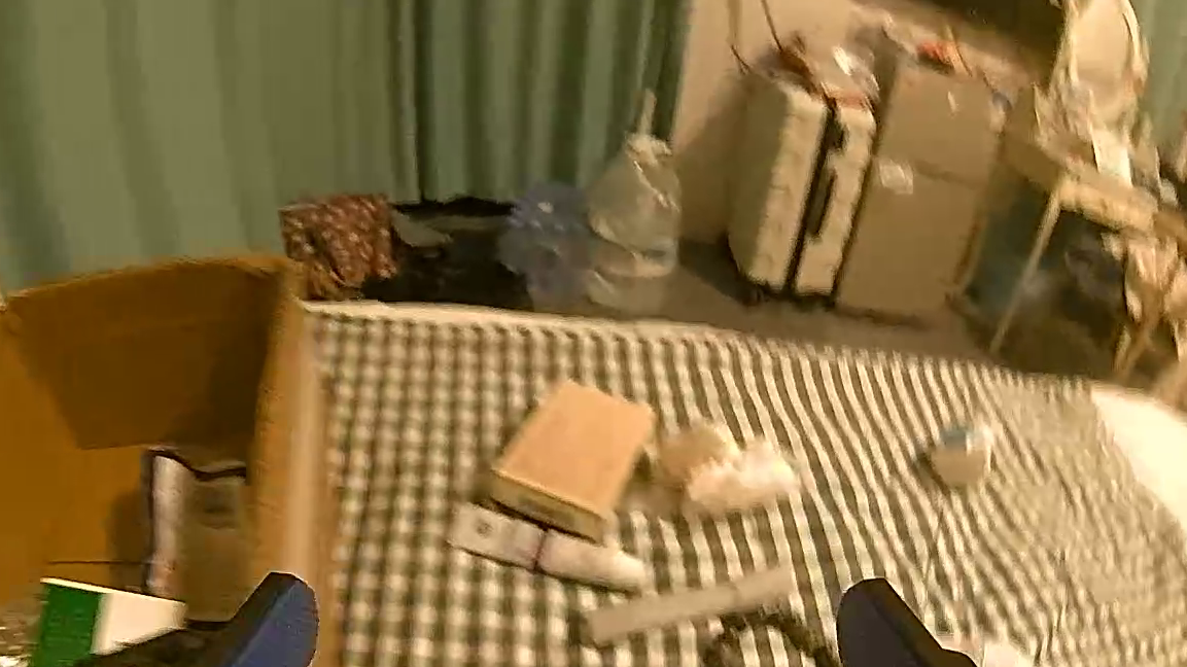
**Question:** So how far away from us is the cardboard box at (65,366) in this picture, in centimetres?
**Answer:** In camera coordinates, the cardboard box at (65,366) has a depth of 31.5 cm.

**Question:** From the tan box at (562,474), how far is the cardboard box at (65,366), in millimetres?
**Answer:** The cardboard box at (65,366) lies at a distance from the tan box at (562,474) of about 338 mm.

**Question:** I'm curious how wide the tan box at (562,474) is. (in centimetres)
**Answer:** A grasp on the tan box at (562,474) requires a jaw opening of about 7.4 cm.

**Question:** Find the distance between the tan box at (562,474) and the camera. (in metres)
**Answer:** The tan box at (562,474) lies at roughly 0.367 m from the camera.

